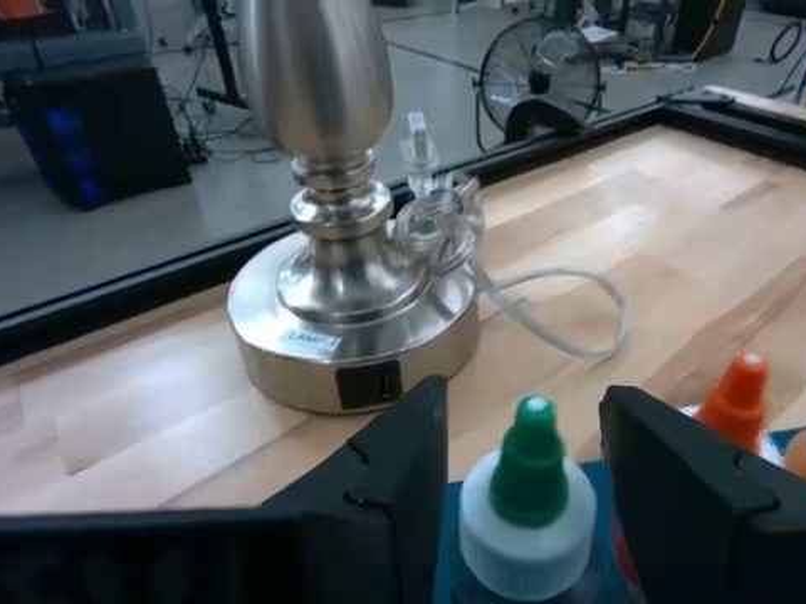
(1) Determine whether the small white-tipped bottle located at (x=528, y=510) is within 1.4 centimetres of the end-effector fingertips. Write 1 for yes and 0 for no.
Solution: 0
